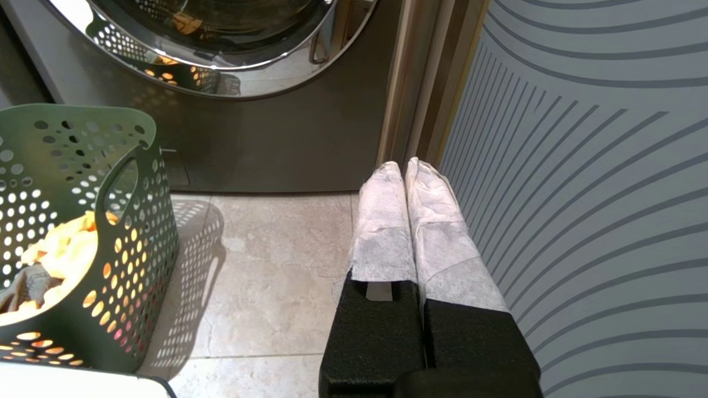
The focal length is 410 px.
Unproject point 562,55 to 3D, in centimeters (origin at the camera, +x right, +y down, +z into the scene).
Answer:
(12.6, -8.7, 23.8)

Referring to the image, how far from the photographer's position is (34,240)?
0.74 m

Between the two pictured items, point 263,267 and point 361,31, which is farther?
point 263,267

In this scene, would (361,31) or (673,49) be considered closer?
(673,49)

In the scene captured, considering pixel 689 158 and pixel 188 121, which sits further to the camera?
pixel 188 121

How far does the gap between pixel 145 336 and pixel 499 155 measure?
648 mm

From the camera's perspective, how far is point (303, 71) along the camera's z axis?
27.79 inches

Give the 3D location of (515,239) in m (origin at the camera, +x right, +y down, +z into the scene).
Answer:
(0.121, 0.030, 0.303)

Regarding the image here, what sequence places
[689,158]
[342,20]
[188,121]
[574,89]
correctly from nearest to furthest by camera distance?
[689,158] → [574,89] → [342,20] → [188,121]

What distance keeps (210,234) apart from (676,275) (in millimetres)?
830

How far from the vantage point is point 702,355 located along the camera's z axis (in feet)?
0.65

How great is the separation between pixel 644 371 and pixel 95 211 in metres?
0.57

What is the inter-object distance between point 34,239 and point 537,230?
2.713 feet

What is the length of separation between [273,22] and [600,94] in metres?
0.56

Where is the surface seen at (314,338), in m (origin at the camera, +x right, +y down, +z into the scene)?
(-0.073, 0.253, 0.748)

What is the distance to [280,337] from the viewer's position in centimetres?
74.7

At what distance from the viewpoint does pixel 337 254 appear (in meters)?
0.88

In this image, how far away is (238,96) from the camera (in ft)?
2.42

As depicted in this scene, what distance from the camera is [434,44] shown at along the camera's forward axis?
290 mm

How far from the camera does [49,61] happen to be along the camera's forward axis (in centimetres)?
70.6

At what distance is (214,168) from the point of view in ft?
2.91

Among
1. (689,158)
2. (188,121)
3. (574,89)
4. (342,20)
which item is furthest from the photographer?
(188,121)

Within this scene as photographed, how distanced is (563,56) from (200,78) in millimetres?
624
